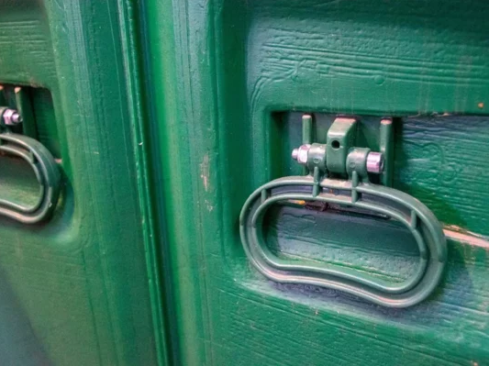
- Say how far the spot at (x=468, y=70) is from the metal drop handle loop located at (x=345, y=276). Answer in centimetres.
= 14.0
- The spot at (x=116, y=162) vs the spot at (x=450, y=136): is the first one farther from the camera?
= Yes.
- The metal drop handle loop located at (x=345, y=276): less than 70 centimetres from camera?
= Yes.
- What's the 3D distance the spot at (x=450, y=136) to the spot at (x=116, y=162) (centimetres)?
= 21.7
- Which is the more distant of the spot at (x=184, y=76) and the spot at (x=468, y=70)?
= spot at (x=184, y=76)
